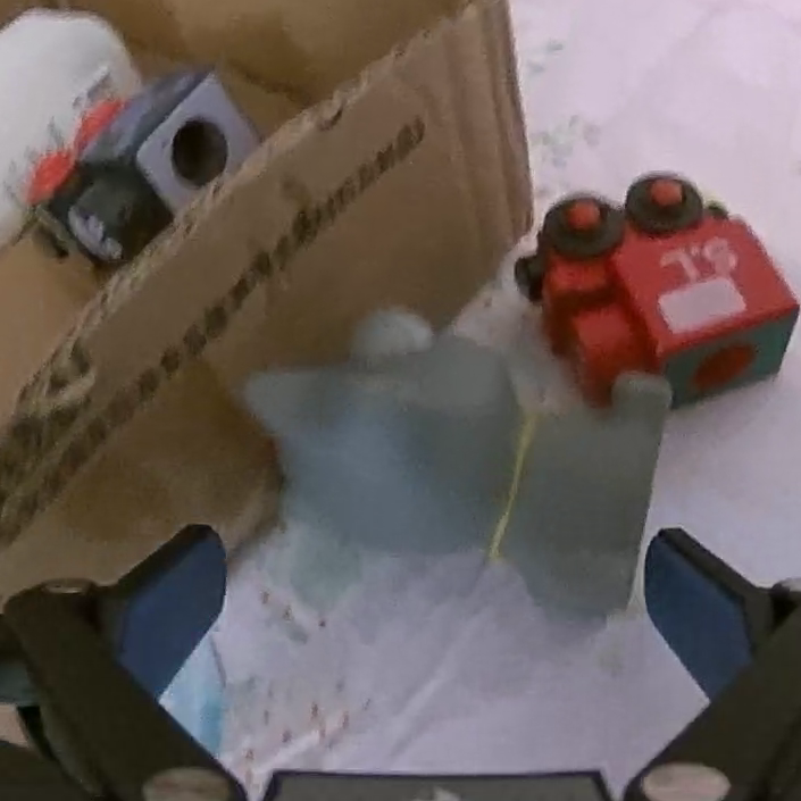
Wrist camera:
Operator: will need to grip the red toy train, how wide is it
Robot: ~5.3 centimeters
Operator: How far back from the lens is the red toy train?
Robot: ~17.7 centimeters
Operator: Give me the depth of the cardboard box seen at <385, 190>.
Robot: ~16.2 centimeters
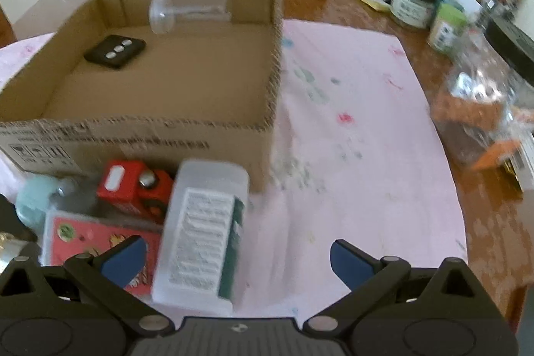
Operator: will need to grip the frosted plastic container seen at <202, 229>, how wide is it
Robot: ~4.0 centimeters
Operator: How far back from the lens is the cardboard box seen at <201, 94>?
Robot: ~25.9 centimeters
Operator: Give me the depth of the frosted plastic container seen at <202, 229>.
Robot: ~14.3 centimeters
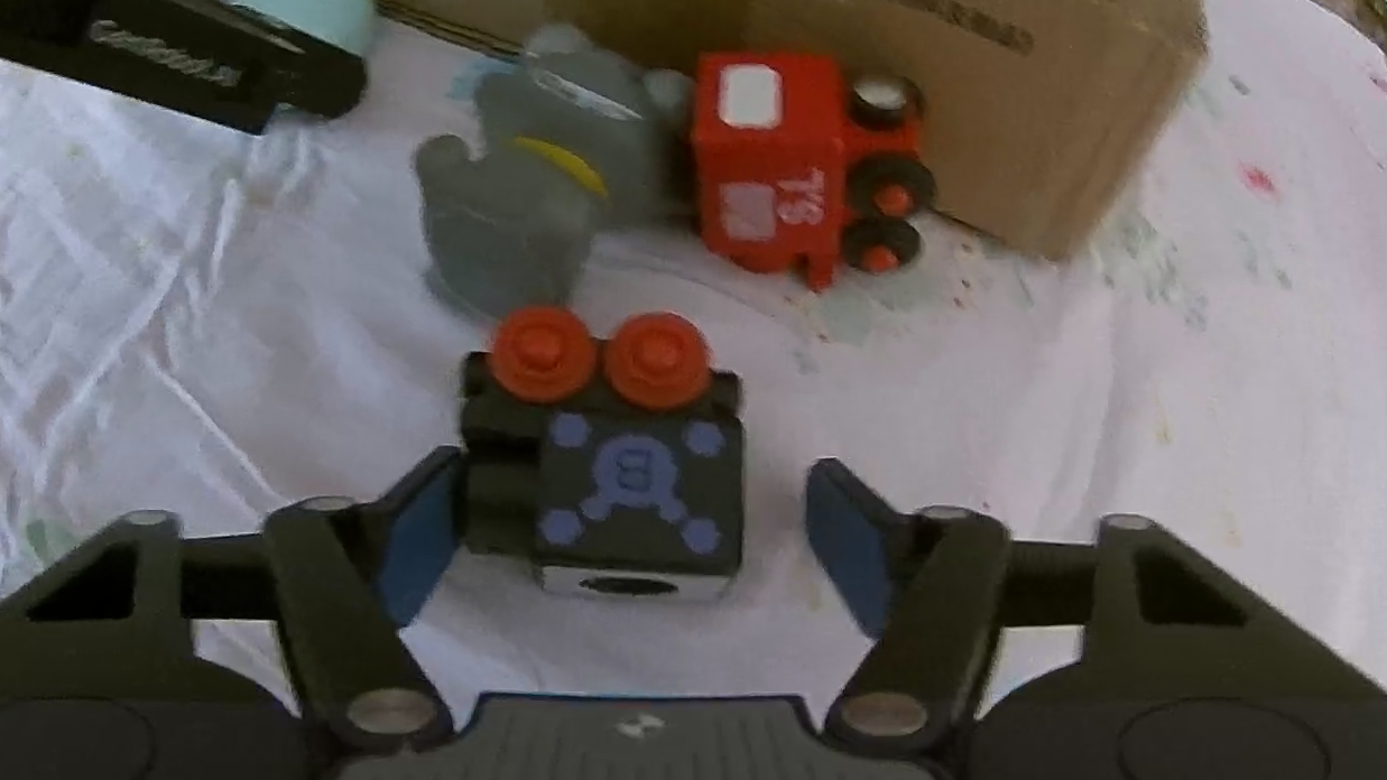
Operator: How far back from the lens is the red toy train?
Robot: ~15.9 centimeters
